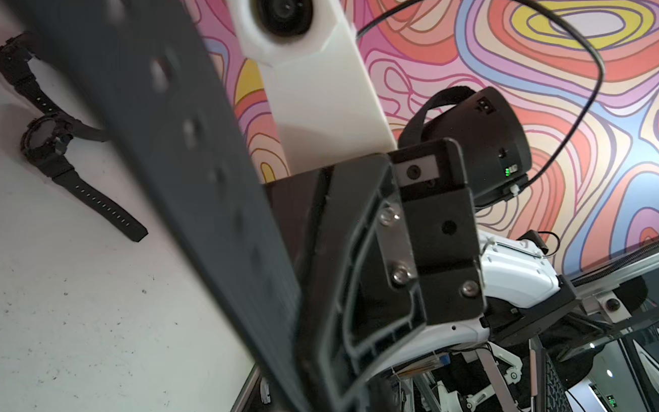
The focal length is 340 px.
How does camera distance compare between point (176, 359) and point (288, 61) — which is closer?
point (288, 61)

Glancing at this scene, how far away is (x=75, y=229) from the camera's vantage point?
0.375 m

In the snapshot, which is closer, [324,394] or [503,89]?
[324,394]

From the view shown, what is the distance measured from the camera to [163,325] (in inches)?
16.39

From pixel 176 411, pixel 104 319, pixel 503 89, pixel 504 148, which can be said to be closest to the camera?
pixel 504 148

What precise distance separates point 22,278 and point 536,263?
531 millimetres

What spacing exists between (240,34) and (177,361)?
39.7 centimetres

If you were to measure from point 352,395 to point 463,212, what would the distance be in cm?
8.7

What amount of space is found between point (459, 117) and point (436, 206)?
0.105 m

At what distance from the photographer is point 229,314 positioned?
0.050 metres

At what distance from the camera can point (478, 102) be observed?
0.216 m

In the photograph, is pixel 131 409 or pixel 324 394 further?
pixel 131 409

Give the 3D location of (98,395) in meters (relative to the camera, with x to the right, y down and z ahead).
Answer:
(-0.214, 0.165, 0.324)

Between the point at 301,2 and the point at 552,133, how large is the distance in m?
0.681

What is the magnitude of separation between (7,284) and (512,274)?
484 millimetres

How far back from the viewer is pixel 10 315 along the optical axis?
29.5 centimetres

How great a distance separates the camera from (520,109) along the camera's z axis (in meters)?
0.632

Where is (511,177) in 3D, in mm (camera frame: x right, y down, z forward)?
(118, -17, 213)

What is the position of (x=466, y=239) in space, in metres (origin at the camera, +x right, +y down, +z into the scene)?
(0.056, 0.013, 0.136)

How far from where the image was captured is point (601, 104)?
606mm

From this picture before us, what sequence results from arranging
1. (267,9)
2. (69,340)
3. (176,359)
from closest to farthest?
(267,9) < (69,340) < (176,359)

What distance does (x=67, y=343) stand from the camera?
32.1 cm

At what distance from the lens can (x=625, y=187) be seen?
25.06 inches
